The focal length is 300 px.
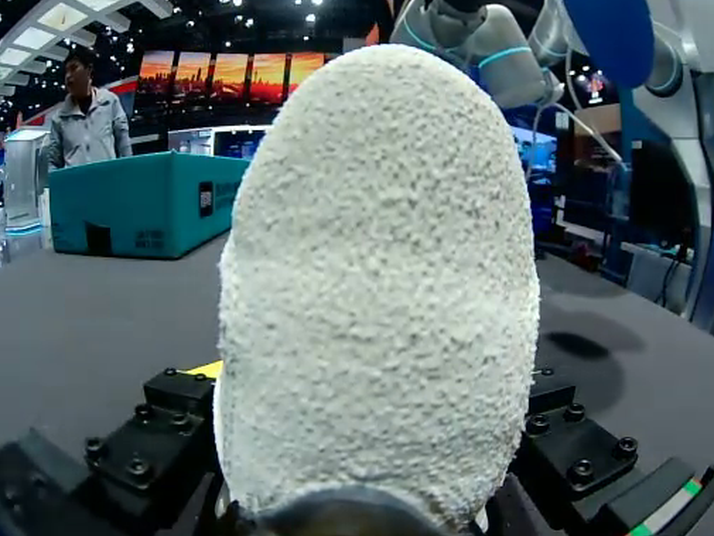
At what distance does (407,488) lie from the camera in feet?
0.143

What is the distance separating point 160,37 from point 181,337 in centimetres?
653.2

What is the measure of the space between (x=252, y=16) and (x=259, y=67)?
1080 mm

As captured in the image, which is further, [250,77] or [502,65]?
[250,77]

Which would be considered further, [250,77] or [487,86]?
[250,77]

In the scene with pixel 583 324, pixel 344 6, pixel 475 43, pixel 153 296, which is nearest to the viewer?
pixel 583 324

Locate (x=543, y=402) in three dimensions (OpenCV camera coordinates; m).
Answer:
(0.050, 0.038, 0.064)

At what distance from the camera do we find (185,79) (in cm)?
410.8

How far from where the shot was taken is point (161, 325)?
0.635 ft

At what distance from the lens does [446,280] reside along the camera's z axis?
51mm

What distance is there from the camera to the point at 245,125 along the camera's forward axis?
476.8 cm

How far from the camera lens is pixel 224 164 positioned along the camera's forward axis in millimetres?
479

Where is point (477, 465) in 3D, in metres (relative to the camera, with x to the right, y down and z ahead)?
(0.023, 0.040, 0.046)

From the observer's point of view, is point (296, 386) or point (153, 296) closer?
point (296, 386)

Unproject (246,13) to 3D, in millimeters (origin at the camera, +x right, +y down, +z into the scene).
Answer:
(-2052, -4433, 3588)

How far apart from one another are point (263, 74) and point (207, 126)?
1.448 metres

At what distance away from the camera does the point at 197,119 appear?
4441 mm

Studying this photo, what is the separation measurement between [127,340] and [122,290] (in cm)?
11.1

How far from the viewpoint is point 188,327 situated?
7.79 inches

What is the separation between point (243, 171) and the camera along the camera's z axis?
59.4cm

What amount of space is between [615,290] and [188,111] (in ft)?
19.863

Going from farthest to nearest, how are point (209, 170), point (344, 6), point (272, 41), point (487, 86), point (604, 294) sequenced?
point (272, 41) → point (344, 6) → point (209, 170) → point (487, 86) → point (604, 294)

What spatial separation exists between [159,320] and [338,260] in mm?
220
